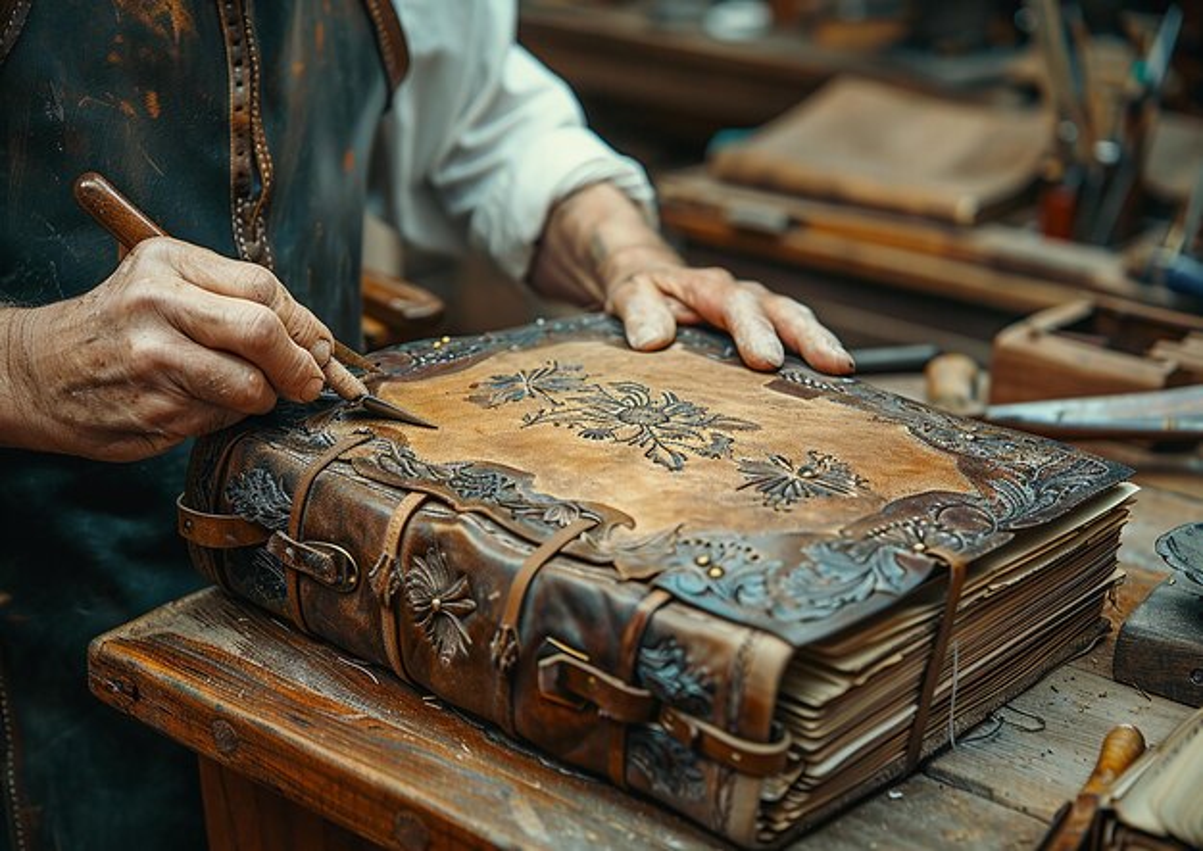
The hand tool at [145, 229] is how far from the camera?
A) 124.5 cm B) 199.2 cm
-> A
Camera distance of the buckle on book strap at [652, 711]?
A) 105.0 cm B) 70.6 cm
-> A
width of the hand tool at [145, 229]?
A) 7.0 cm B) 12.8 cm C) 2.1 cm D) 3.8 cm
-> C
